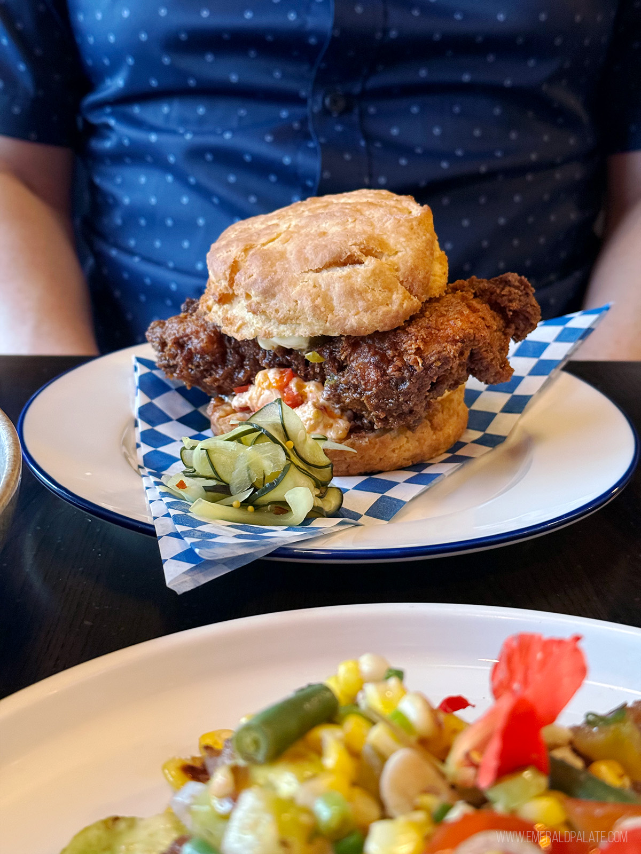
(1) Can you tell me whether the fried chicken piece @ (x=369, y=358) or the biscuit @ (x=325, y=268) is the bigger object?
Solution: The fried chicken piece.
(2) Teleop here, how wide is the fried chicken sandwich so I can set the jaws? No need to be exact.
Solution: Approx. 0.15 m.
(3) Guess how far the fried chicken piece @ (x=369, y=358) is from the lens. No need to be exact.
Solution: Approx. 0.43 m.
